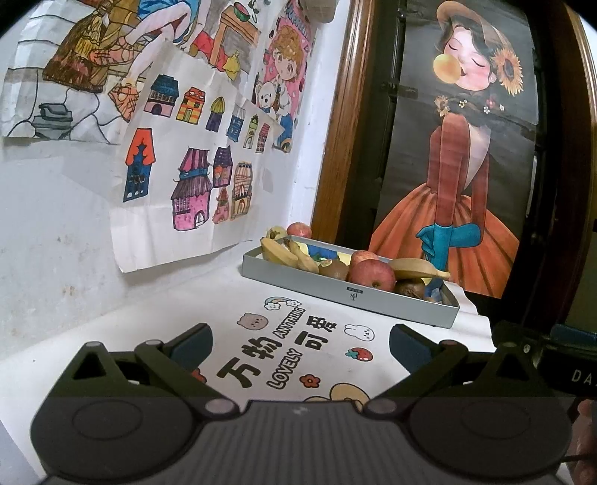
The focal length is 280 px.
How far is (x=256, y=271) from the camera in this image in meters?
0.435

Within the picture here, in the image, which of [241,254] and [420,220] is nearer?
[241,254]

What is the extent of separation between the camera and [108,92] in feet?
0.569

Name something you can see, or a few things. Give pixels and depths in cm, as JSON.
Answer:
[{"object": "table mat", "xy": [284, 358], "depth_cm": 25.4}]

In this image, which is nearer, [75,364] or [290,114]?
[75,364]

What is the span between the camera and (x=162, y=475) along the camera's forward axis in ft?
0.107

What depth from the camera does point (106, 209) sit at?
0.221 meters

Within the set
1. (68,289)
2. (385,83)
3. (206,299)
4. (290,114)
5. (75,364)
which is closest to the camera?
(75,364)

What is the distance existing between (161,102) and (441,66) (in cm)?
101.2

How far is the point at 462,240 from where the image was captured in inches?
34.61

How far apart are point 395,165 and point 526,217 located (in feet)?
1.884

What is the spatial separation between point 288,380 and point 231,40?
0.444 meters

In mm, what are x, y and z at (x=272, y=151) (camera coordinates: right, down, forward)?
(-62, -232, 565)

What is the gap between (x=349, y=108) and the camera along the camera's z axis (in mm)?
682

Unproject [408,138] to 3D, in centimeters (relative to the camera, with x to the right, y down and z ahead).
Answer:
(37.6, -41.9, 85.0)

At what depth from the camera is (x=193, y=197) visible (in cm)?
34.9

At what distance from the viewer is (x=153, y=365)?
7.3cm

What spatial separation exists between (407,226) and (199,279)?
2.503 feet
